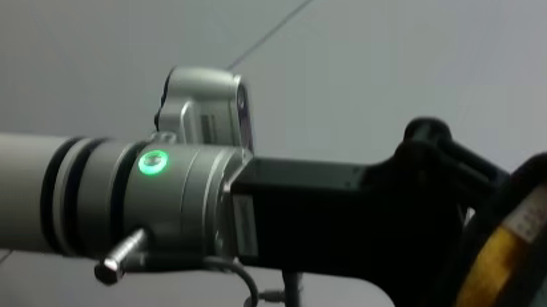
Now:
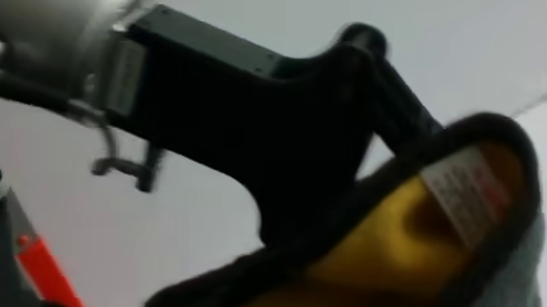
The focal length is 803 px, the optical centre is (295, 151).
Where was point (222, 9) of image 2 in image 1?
[315, 136]
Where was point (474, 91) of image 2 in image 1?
out of view
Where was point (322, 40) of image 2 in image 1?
hidden
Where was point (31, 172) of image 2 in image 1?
out of view
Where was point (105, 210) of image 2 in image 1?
out of view
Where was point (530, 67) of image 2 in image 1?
out of view
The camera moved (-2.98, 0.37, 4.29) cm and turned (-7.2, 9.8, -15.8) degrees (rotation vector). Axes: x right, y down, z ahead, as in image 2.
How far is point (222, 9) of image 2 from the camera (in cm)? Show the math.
Match in image 1: (315, 136)
Lens distortion: small
With the camera's turn undone = (315, 136) rotated by (7.2, -9.8, 15.8) degrees = (195, 22)
Shift in x = 195 − 222 = -27 px
Pixels from centre = 195 − 295 = -100 px
Depth = (focal length × move right − pixels from centre × move ahead) ÷ shift = (803 × (-2.98) − (-100) × 4.29) ÷ (-27) = (-2392.94 − (-429)) ÷ (-27) = -1963.94 ÷ (-27) = 72.7 cm
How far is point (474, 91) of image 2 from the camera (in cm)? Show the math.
Match in image 1: out of view, so can't triangulate
Depth by eye ≈ 94.1 cm
